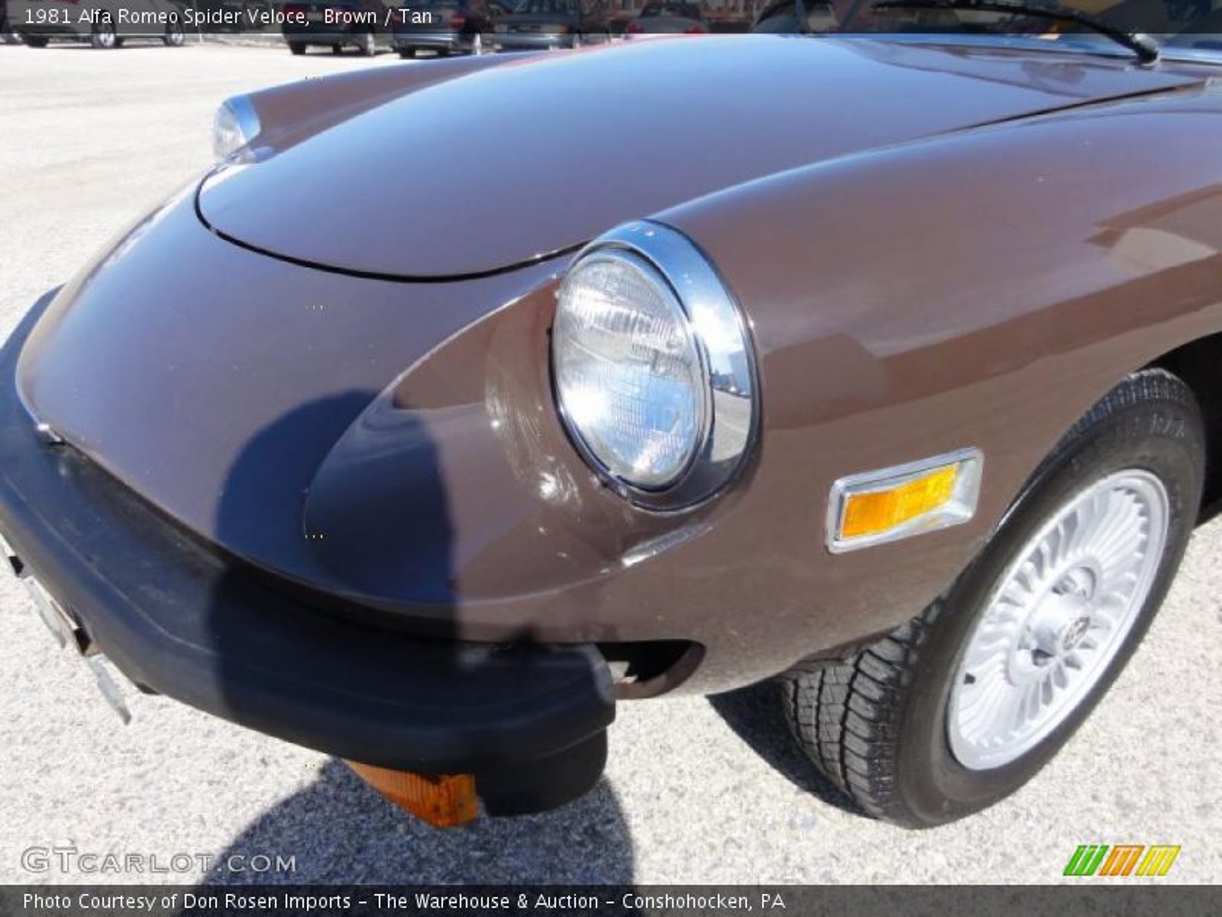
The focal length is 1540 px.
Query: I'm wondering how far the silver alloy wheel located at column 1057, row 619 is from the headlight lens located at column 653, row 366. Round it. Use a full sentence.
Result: The direct distance between the headlight lens located at column 653, row 366 and the silver alloy wheel located at column 1057, row 619 works out to 56 cm.
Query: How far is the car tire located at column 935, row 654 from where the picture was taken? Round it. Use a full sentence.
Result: From where the picture was taken, the car tire located at column 935, row 654 is about 134 cm away.
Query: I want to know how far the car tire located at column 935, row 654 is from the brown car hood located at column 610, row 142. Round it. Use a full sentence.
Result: Taking depth into account, the car tire located at column 935, row 654 and the brown car hood located at column 610, row 142 are 58 cm apart.
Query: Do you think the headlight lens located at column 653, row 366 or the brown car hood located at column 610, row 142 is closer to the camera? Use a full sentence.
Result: Of the headlight lens located at column 653, row 366 and the brown car hood located at column 610, row 142, the camera is closer to the headlight lens.
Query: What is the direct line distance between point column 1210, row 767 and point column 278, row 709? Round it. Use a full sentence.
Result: The straight-line distance between point column 1210, row 767 and point column 278, row 709 is 97 cm.
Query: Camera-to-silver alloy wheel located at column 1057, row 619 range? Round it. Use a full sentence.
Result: The scene depth at the silver alloy wheel located at column 1057, row 619 is 152 cm.
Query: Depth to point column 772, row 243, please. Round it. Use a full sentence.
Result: Along the camera's viewing axis, point column 772, row 243 is 121 cm out.
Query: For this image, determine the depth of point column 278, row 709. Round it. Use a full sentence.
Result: Point column 278, row 709 has a depth from the camera of 120 cm.
